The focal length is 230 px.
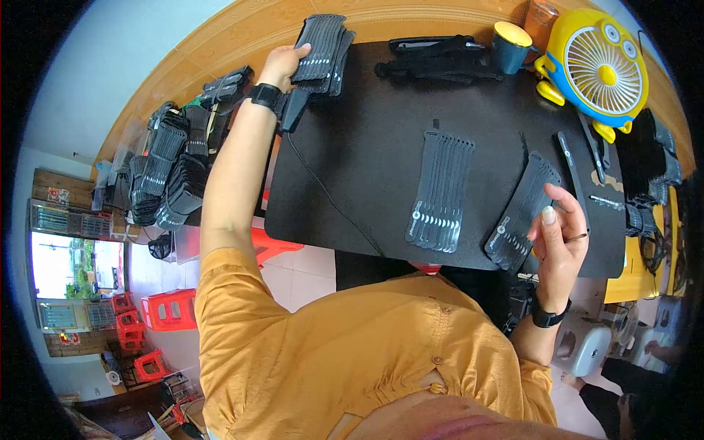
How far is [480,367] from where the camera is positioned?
0.637 feet

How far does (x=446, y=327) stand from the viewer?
0.259 m

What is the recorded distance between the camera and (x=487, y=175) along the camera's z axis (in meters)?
0.320

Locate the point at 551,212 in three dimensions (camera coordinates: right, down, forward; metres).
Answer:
(0.201, -0.014, 0.168)

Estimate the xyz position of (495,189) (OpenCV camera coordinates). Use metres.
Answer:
(0.227, -0.060, 0.314)

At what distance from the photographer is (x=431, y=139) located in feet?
1.150

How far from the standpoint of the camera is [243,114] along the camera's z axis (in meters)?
0.258

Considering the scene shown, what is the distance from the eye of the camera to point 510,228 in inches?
11.41

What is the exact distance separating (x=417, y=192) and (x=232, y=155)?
28.7cm

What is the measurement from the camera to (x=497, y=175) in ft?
1.029

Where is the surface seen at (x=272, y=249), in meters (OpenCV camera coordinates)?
(-0.435, 0.121, 1.108)

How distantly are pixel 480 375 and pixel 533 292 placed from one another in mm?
150

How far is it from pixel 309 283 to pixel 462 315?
1.012 m

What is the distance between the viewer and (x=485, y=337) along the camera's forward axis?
238mm

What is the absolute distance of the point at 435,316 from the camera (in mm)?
268
